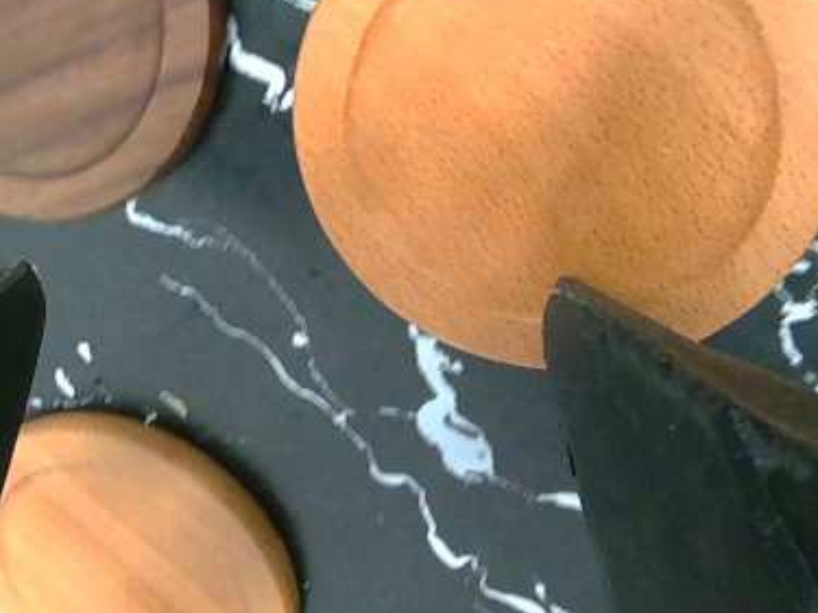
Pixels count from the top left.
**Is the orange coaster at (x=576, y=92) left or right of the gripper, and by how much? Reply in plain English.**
My estimate is 4.6 cm to the right.

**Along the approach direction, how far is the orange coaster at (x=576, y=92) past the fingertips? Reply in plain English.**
Around 1.7 cm forward.

